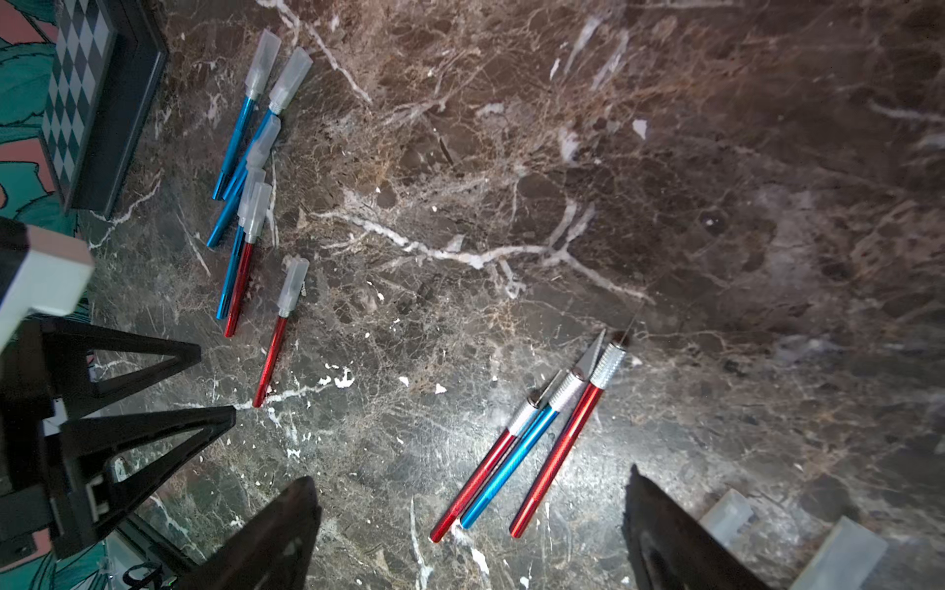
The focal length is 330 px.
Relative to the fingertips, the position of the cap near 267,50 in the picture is higher.
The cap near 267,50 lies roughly 31 centimetres from the fingertips.
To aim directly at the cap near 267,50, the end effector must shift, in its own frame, up.
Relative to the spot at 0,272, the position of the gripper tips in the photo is lower.
